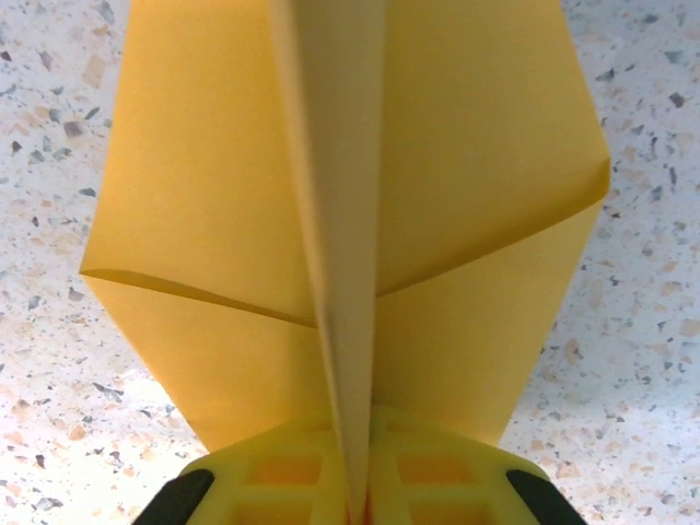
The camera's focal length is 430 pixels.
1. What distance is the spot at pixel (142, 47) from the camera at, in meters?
0.074 meters
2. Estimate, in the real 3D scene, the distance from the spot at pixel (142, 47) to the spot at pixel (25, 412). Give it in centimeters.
8.3 centimeters
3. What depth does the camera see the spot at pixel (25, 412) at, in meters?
0.095 meters
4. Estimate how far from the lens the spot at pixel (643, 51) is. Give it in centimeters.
7.4 centimeters
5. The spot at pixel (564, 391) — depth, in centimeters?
9.2 centimeters
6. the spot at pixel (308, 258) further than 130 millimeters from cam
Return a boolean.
False
